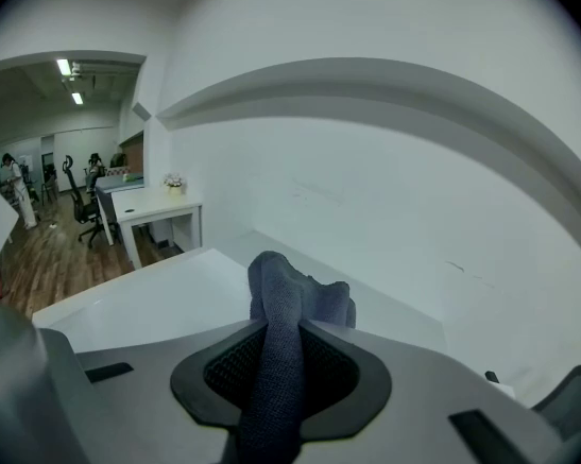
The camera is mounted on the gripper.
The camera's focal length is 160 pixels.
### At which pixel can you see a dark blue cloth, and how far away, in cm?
x=286, y=296, 10.9 centimeters

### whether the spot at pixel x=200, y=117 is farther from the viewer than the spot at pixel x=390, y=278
yes

